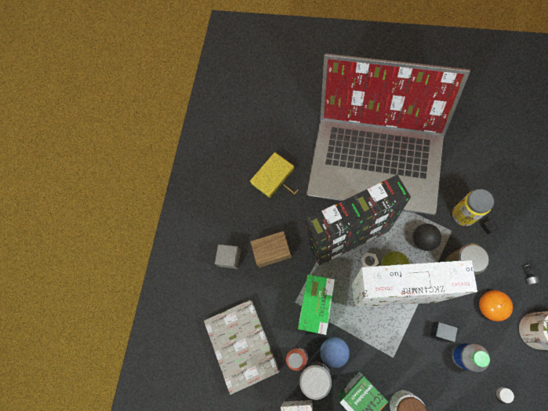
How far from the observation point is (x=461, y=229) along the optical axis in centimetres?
103.6

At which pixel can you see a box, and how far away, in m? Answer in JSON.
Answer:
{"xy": [316, 304], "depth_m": 0.952}

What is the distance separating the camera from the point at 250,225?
110.3cm

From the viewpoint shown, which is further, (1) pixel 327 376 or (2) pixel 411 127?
(2) pixel 411 127

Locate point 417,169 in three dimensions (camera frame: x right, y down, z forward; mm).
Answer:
(374, -95, 1081)

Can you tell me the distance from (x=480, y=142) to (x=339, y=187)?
1.301 feet

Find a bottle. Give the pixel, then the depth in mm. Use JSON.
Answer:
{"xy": [296, 358], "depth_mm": 882}

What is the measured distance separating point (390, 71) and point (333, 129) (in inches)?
8.78

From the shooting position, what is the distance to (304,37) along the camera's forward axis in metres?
1.25

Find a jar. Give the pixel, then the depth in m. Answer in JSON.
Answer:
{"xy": [473, 207], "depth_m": 0.923}

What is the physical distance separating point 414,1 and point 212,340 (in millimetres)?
1849

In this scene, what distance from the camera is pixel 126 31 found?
2157mm

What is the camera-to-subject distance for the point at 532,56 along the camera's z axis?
114.9cm

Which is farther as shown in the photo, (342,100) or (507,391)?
(342,100)

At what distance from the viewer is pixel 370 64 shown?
980 mm

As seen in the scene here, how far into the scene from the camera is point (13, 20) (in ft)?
7.43

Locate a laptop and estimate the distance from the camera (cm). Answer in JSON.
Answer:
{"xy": [383, 128], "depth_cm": 112.5}

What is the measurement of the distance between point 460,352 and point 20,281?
5.772 feet

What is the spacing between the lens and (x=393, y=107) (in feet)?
3.48

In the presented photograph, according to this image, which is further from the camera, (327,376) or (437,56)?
(437,56)

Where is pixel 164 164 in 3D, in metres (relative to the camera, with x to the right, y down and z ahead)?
(-0.498, -0.187, 1.914)
